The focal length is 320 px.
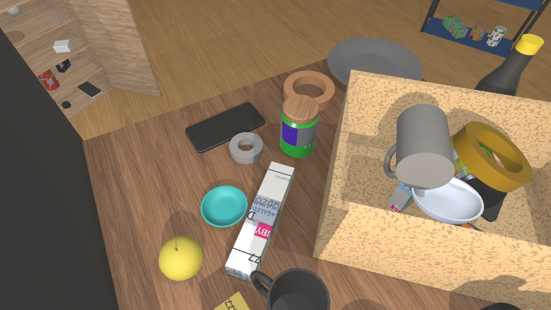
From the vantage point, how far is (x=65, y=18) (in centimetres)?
146.1

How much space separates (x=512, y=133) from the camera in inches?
20.65

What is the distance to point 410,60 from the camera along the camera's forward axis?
2.585ft

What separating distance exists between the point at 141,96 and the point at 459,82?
73.51 inches

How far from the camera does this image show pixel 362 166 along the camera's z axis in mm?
606

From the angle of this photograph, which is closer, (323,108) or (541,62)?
(323,108)

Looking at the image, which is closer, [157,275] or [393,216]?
[393,216]

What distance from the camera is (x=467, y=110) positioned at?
1.679 feet

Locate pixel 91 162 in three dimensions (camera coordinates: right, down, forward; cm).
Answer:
(-35.6, 1.4, 61.0)

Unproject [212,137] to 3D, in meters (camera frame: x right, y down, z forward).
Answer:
(-0.128, -0.036, 0.640)

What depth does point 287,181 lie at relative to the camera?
0.544 meters

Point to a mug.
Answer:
(422, 149)

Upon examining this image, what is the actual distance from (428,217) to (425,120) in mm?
198

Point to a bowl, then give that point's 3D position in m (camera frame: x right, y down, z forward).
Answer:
(224,206), at (-0.090, 0.090, 0.550)

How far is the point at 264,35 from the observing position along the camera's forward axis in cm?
217.1

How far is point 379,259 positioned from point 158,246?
13.45 inches

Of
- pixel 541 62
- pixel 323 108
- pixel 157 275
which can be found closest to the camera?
pixel 157 275

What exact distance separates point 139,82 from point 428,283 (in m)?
1.698

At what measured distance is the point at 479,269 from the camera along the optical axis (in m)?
0.396
